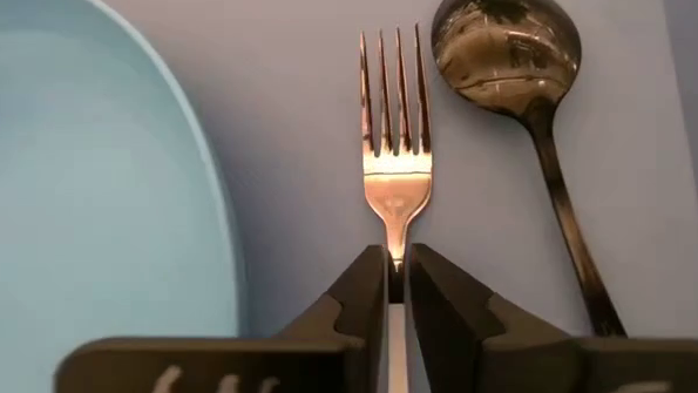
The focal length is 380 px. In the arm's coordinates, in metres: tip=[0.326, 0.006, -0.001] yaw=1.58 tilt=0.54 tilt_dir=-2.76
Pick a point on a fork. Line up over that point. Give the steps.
Fork: pixel (398, 190)
Going straight down, the gripper lands at: (396, 258)
Gap right in the image ~ 0.001 m
Gap up in the image ~ 0.020 m
Image right, in the arm's axes = (cos(yaw), sin(yaw)) = (cos(1.58), sin(1.58)) = (-0.009, 1.000)
Image up, in the arm's axes = (-sin(yaw), cos(yaw)) = (-1.000, -0.009)
Move = gap right * image right + gap up * image up = 0.001 * (-0.009, 1.000) + 0.020 * (-1.000, -0.009) = (-0.020, 0.001) m
New position = tip + move = (0.326, 0.006) + (-0.020, 0.001) = (0.306, 0.007) m
Distance to move = sqrt((-0.020)**2 + 0.001**2) = 0.02002 m
Lined up to begin with (within 0.02 m)? 0.02002 >= 0.02, so no
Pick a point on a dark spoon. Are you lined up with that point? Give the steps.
Dark spoon: pixel (508, 40)
Going straight down, the gripper lands at: (396, 258)
Gap right in the image ~ 0.034 m
Gap up in the image ~ 0.062 m
Image right, in the arm's axes = (cos(yaw), sin(yaw)) = (cos(1.58), sin(1.58)) = (-0.009, 1.000)
Image up, in the arm's axes = (-sin(yaw), cos(yaw)) = (-1.000, -0.009)
Move = gap right * image right + gap up * image up = 0.034 * (-0.009, 1.000) + 0.062 * (-1.000, -0.009) = (-0.062, 0.033) m
New position = tip + move = (0.326, 0.006) + (-0.062, 0.033) = (0.264, 0.039) m
Distance to move = sqrt((-0.062)**2 + 0.033**2) = 0.070 m
Lined up (within 0.02 m)? 0.070 >= 0.02, so no
